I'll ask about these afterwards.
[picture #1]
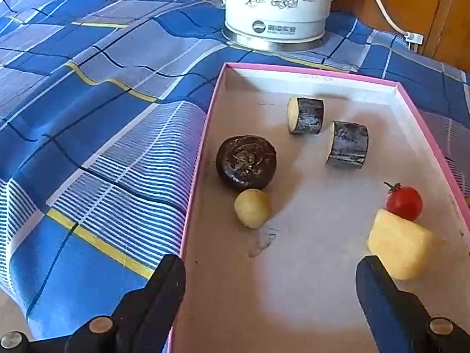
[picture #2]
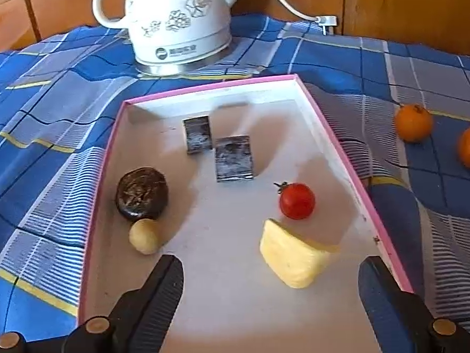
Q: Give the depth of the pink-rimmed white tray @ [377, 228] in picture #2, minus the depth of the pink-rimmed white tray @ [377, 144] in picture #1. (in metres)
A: -0.091 m
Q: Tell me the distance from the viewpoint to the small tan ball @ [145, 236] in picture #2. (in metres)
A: 0.204 m
